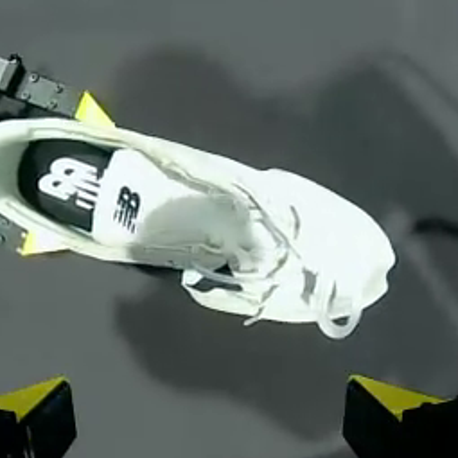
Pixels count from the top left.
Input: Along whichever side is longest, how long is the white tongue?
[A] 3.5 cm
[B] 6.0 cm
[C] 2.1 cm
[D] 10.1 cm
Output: [B] 6.0 cm
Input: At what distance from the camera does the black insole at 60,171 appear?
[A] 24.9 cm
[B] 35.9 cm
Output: [A] 24.9 cm
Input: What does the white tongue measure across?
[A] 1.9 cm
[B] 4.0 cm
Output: [B] 4.0 cm
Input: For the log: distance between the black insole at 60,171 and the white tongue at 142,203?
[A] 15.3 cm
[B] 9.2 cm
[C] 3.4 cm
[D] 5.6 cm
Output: [B] 9.2 cm
